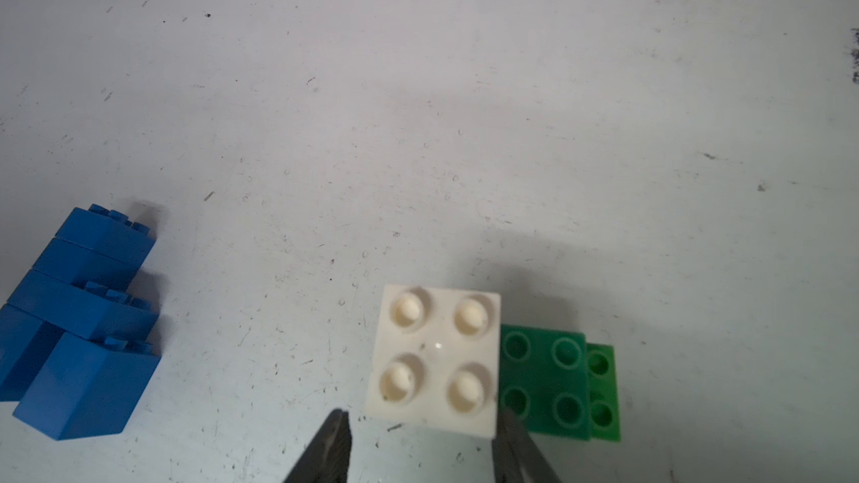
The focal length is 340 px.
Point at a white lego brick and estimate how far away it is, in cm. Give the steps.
Location: (438, 331)
Edge pixels: (373, 353), (498, 366)
Size in pixels = √((498 − 373)² + (366 − 353)²) = 126 px
Real size ≈ 3.1 cm
Distance from the camera = focal length × real size / size in pixels = 340 × 3.1 / 126 = 8.4 cm
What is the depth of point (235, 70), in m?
0.283
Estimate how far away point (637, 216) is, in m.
0.191
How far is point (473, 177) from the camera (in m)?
0.215
